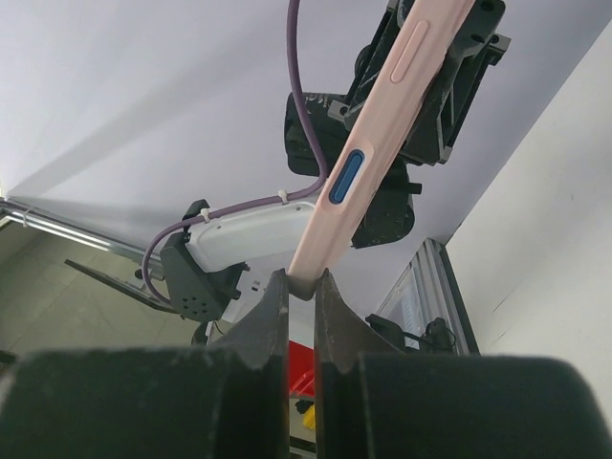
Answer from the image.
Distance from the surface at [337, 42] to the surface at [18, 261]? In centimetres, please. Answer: Roughly 349.1 centimetres
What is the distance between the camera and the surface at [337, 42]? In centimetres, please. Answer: Roughly 59.2 centimetres
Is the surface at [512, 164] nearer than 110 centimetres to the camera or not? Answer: Yes
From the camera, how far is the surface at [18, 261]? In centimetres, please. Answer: Roughly 304.6 centimetres
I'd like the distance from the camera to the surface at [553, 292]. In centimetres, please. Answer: Roughly 41.8 centimetres
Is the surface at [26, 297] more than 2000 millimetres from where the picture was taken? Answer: Yes
